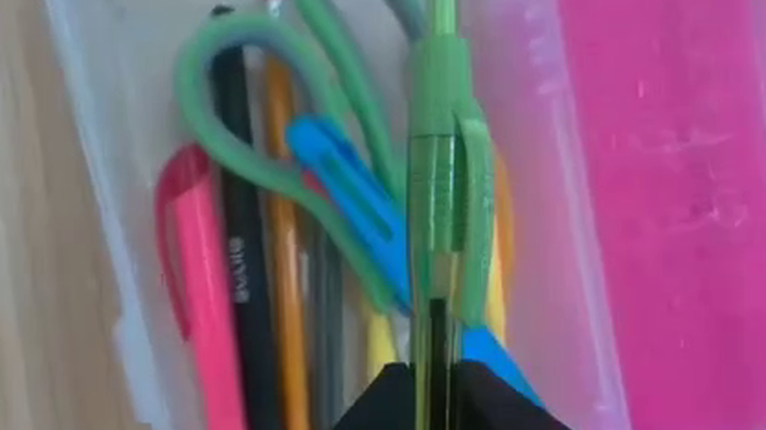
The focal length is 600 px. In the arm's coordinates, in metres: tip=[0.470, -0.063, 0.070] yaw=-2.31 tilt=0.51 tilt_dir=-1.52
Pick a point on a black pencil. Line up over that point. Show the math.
Black pencil: pixel (247, 243)
Where the gripper would land: (321, 350)
Offset right in the image ≈ -0.021 m
Offset up in the image ≈ 0.029 m
Image right, in the arm's axes = (cos(yaw), sin(yaw)) = (cos(-2.31), sin(-2.31)) = (-0.674, -0.739)
Image up, in the arm's axes = (-sin(yaw), cos(yaw)) = (0.739, -0.674)
Move = offset right · image right + offset up · image up = -0.021 · (-0.674, -0.739) + 0.029 · (0.739, -0.674) = (0.036, -0.004) m
Goal = tip + move = (0.470, -0.063) + (0.036, -0.004) = (0.506, -0.067) m
Length of the move = √(0.036² + (-0.004)²) = 0.036 m
Lined up to begin with (within 0.02 m)? 0.036 ≥ 0.02, so no
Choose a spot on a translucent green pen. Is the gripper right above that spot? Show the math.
Translucent green pen: pixel (436, 226)
Where the gripper would land: (321, 350)
Offset right in the image ≈ -0.005 m, ignoring height (the point only appears right of the landing spot because of the viewpoint)
Offset up in the image ≈ 0.028 m
Image right, in the arm's axes = (cos(yaw), sin(yaw)) = (cos(-2.31), sin(-2.31)) = (-0.674, -0.739)
Image up, in the arm's axes = (-sin(yaw), cos(yaw)) = (0.739, -0.674)
Move = offset right · image right + offset up · image up = -0.005 · (-0.674, -0.739) + 0.028 · (0.739, -0.674) = (0.024, -0.015) m
Goal = tip + move = (0.470, -0.063) + (0.024, -0.015) = (0.494, -0.078) m
Length of the move = √(0.024² + (-0.015)²) = 0.028 m
Lined up (within 0.02 m)? 0.028 ≥ 0.02, so no
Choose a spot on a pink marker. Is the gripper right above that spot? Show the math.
Pink marker: pixel (202, 335)
Where the gripper would land: (321, 350)
Offset right in the image ≈ -0.033 m
Offset up in the image ≈ 0.005 m
Image right, in the arm's axes = (cos(yaw), sin(yaw)) = (cos(-2.31), sin(-2.31)) = (-0.674, -0.739)
Image up, in the arm's axes = (-sin(yaw), cos(yaw)) = (0.739, -0.674)
Move = offset right · image right + offset up · image up = -0.033 · (-0.674, -0.739) + 0.005 · (0.739, -0.674) = (0.026, 0.021) m
Goal = tip + move = (0.470, -0.063) + (0.026, 0.021) = (0.496, -0.042) m
Length of the move = √(0.026² + 0.021²) = 0.033 m
Lined up (within 0.02 m)? 0.033 ≥ 0.02, so no
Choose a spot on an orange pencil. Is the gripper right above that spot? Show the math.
Orange pencil: pixel (285, 265)
Where the gripper would land: (321, 350)
Offset right in the image ≈ -0.011 m
Offset up in the image ≈ 0.024 m
Image right, in the arm's axes = (cos(yaw), sin(yaw)) = (cos(-2.31), sin(-2.31)) = (-0.674, -0.739)
Image up, in the arm's axes = (-sin(yaw), cos(yaw)) = (0.739, -0.674)
Move = offset right · image right + offset up · image up = -0.011 · (-0.674, -0.739) + 0.024 · (0.739, -0.674) = (0.025, -0.008) m
Goal = tip + move = (0.470, -0.063) + (0.025, -0.008) = (0.495, -0.071) m
Length of the move = √(0.025² + (-0.008)²) = 0.026 m
Lined up (within 0.02 m)? 0.026 ≥ 0.02, so no
